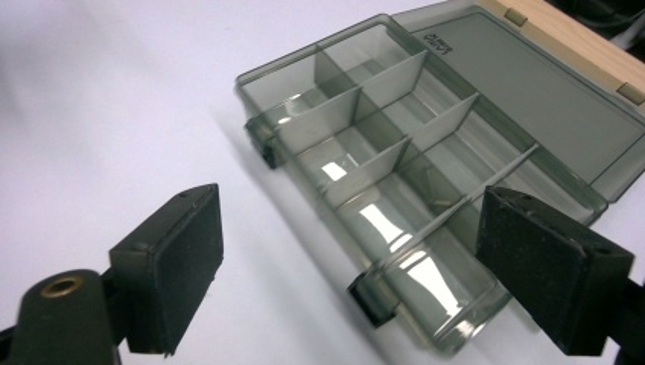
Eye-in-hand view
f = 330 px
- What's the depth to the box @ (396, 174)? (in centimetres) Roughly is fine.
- 23 centimetres
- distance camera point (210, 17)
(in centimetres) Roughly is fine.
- 30 centimetres
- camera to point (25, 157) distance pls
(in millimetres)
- 227 millimetres
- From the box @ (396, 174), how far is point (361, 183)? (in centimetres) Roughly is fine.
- 4 centimetres
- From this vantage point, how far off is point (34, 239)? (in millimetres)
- 200 millimetres
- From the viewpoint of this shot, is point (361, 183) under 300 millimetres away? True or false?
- True
